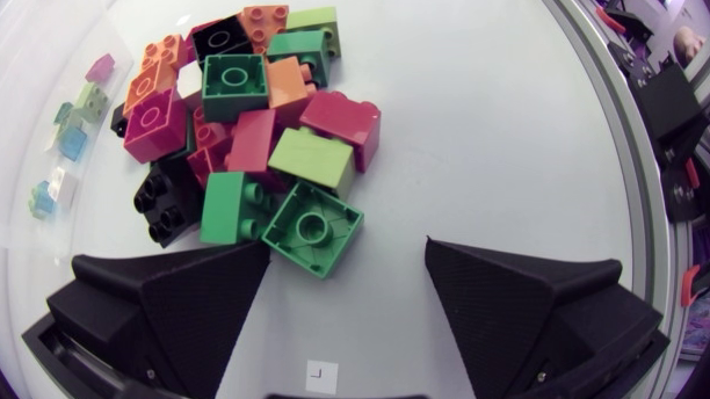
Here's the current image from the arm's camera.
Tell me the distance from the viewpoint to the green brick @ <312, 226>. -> 10.4 centimeters.
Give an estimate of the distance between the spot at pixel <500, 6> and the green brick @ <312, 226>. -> 26.6 centimeters.
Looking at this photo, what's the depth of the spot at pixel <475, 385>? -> 6.3 centimeters.
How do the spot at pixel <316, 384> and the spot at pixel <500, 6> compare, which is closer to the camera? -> The spot at pixel <316, 384>.
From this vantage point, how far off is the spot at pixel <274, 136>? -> 11.3 centimeters.
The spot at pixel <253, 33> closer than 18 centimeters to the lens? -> Yes.
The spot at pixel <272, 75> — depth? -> 11.7 centimeters.
